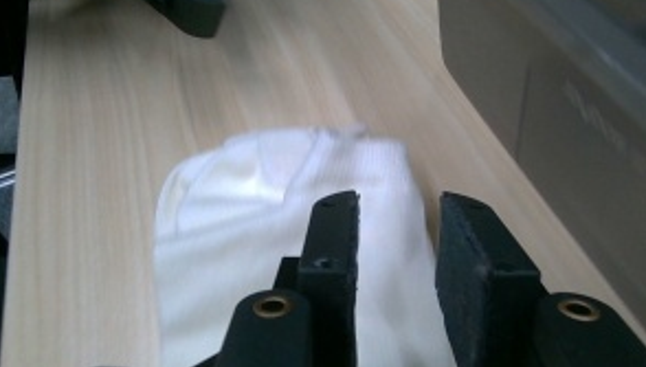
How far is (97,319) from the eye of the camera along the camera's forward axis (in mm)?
171

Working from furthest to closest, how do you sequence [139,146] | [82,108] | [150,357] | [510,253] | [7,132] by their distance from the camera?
[7,132]
[82,108]
[139,146]
[150,357]
[510,253]

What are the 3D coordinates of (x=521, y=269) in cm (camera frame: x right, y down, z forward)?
(2.9, 1.3, 6.8)

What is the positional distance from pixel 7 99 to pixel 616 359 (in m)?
1.538

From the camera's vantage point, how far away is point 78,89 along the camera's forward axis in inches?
10.02

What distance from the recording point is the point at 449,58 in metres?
0.199

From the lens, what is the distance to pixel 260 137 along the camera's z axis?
18.7 cm

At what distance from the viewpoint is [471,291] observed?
0.076 meters

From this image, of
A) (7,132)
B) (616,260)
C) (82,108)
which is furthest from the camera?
(7,132)

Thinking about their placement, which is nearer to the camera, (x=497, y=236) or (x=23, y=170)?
(x=497, y=236)

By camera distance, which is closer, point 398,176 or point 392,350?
point 392,350

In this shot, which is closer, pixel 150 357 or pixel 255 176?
pixel 150 357

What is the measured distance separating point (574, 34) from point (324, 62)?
145mm

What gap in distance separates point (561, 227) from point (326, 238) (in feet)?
0.355

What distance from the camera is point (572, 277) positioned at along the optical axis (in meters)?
0.145

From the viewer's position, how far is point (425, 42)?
223 millimetres

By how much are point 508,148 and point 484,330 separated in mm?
118

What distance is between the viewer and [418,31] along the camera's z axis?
228mm

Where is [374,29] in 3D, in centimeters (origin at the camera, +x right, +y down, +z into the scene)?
(2.6, -7.6, 23.7)

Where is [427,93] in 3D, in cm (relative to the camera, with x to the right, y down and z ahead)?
(4.5, -3.9, 20.4)

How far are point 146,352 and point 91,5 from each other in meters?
0.234

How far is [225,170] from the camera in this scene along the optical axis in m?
0.183

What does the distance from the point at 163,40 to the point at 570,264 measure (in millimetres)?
228
